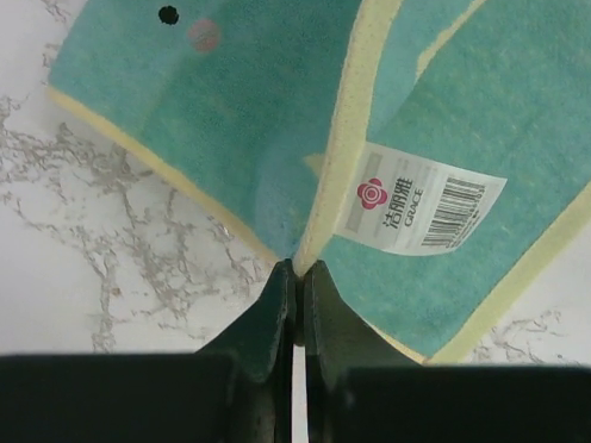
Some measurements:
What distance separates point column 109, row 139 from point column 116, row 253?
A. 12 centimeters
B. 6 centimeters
B
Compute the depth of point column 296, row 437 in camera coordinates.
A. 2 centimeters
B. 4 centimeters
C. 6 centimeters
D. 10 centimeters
D
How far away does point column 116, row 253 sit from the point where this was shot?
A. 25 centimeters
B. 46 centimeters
A
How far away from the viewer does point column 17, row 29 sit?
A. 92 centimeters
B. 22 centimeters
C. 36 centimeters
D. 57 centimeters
B
